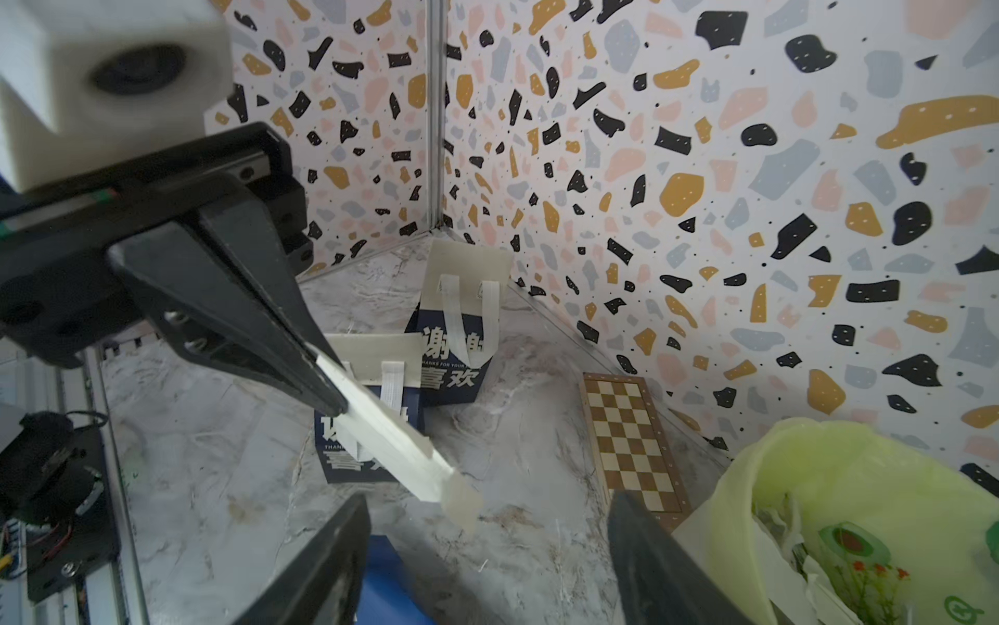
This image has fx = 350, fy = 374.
In the frame, is the receipt at (395, 438) right or left of the jaws?
left

Measured from the camera, is the receipt at (395, 438) closer or farther than the upright navy bag at (459, 346)?
closer

Is the end effector's horizontal position to the right of the upright navy bag at (459, 346)?
yes

